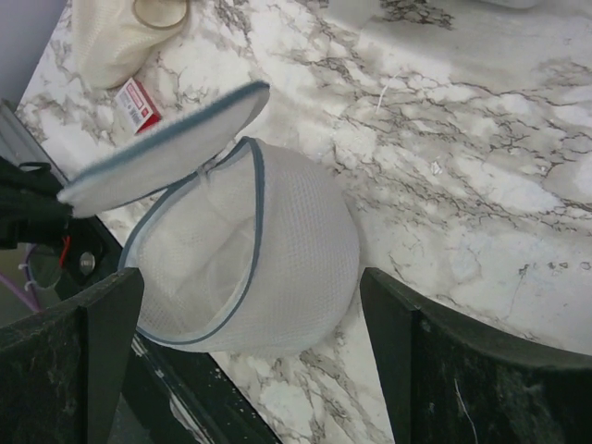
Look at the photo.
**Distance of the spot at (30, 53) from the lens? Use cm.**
63.0

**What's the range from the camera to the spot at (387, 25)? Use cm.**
36.2

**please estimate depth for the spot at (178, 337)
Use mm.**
260

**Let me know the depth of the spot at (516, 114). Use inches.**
12.2

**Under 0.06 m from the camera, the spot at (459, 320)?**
No.

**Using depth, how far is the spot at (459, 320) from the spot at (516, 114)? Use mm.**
269

